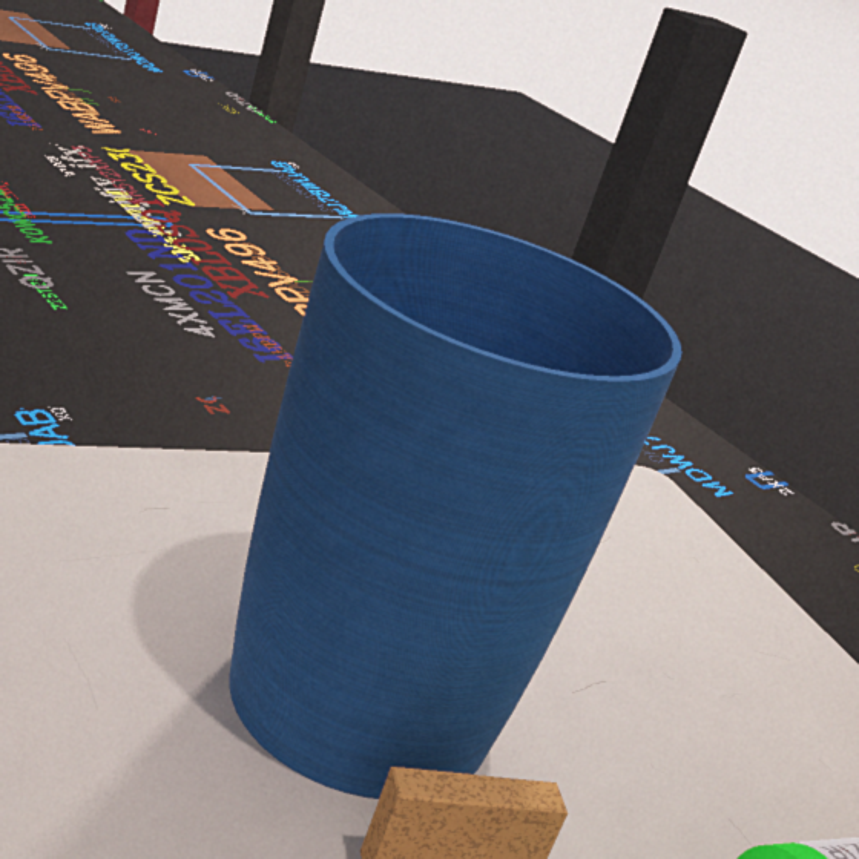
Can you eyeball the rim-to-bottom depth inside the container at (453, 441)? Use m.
about 0.165 meters

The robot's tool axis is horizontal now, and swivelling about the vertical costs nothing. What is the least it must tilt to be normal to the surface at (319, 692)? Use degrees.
about 5°

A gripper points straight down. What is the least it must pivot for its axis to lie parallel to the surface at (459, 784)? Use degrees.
about 90°

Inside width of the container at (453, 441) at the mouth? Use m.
about 0.111 meters

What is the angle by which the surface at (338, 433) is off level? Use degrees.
about 89°

